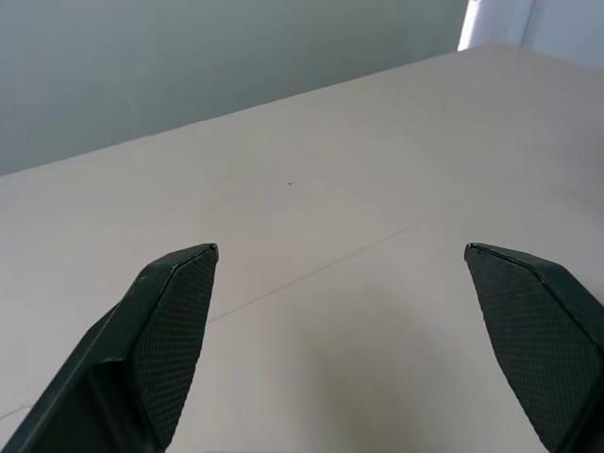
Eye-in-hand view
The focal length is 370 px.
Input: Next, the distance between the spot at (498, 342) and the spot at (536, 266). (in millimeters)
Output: 22 mm.
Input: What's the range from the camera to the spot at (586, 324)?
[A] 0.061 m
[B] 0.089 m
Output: A
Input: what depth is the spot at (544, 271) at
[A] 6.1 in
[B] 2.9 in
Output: B
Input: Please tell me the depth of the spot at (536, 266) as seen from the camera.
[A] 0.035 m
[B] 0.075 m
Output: B
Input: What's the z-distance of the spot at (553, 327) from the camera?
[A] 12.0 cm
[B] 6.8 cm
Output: B
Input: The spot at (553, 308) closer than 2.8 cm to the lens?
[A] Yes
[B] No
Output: B
